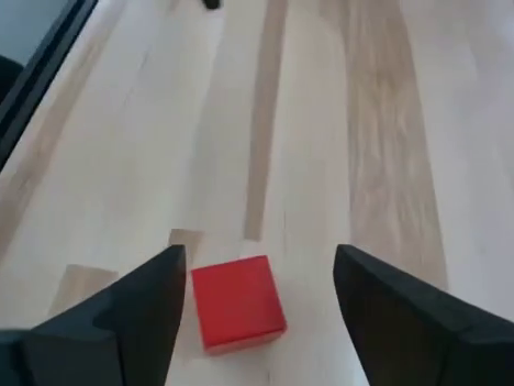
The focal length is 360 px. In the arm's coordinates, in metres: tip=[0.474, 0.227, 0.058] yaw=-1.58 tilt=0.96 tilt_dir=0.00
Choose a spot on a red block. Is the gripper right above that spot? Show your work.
Red block: at (239, 309)
Going straight down, the gripper lands at: (258, 292)
Error right in the picture: about -0.007 m
Error up in the picture: about -0.006 m
Picture right, in the arm's axes = (cos(yaw), sin(yaw)) = (cos(-1.58), sin(-1.58)) = (-0.009, -1.000)
Picture up, in the arm's axes = (-sin(yaw), cos(yaw)) = (1.000, -0.009)
Move = error right * picture right + error up * picture up = -0.007 * (-0.009, -1.000) + (-0.006) * (1.000, -0.009) = (-0.006, 0.007) m
Goal = tip + move = (0.474, 0.227) + (-0.006, 0.007) = (0.468, 0.234) m
Distance to move = sqrt((-0.006)^2 + 0.007^2) = 0.009 m
Lined up (within 0.02 m)? 0.009 < 0.02, so yes
